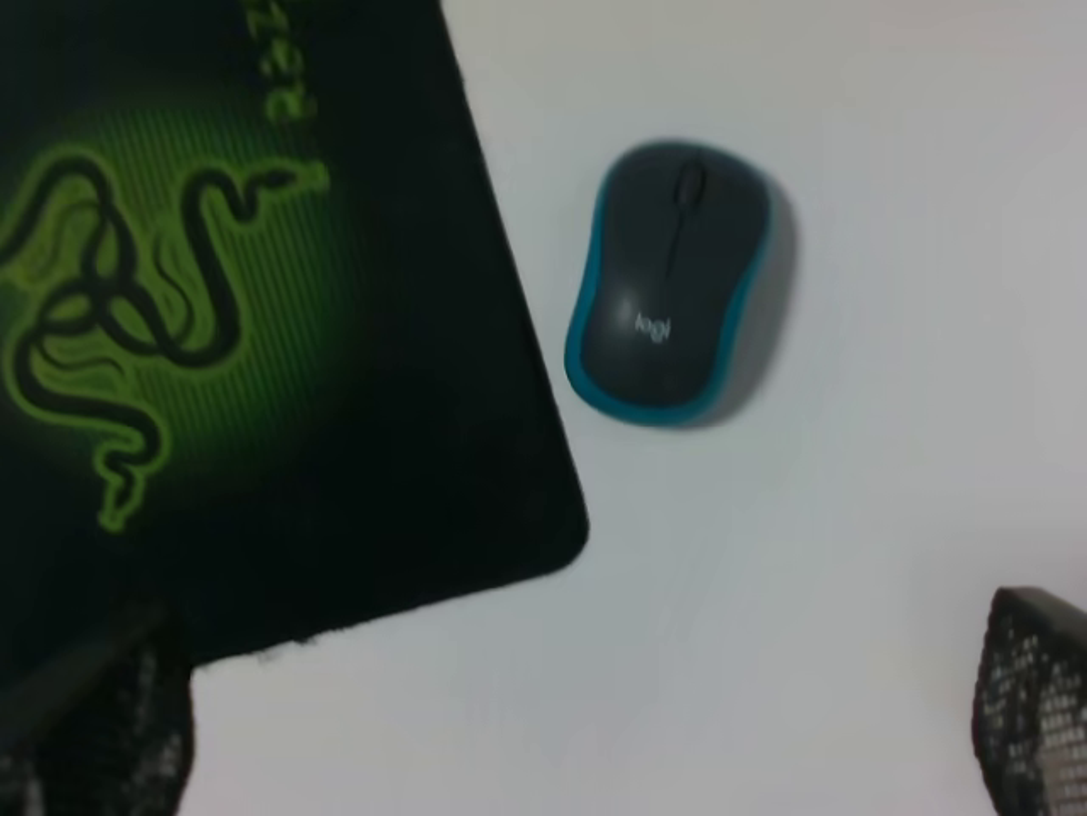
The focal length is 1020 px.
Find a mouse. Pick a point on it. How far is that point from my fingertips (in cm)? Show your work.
Where the fingertips would meet: pixel (580, 678), depth ≈ 12.0 cm
Mouse: pixel (685, 211), depth ≈ 32.1 cm
Ahead = object depth − fingertip depth = 32.1 − 12.0 = 20.1 cm
Right of the fingertips ≈ 4.1 cm
Down from the fingertips ≈ -9.4 cm
Straight-line distance = √(ahead² + right² + down²) = √(20.1² + 4.1² + (-9.4)²) = 22.6 cm
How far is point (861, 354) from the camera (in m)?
0.35
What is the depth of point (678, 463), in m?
0.35
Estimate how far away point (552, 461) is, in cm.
35.6
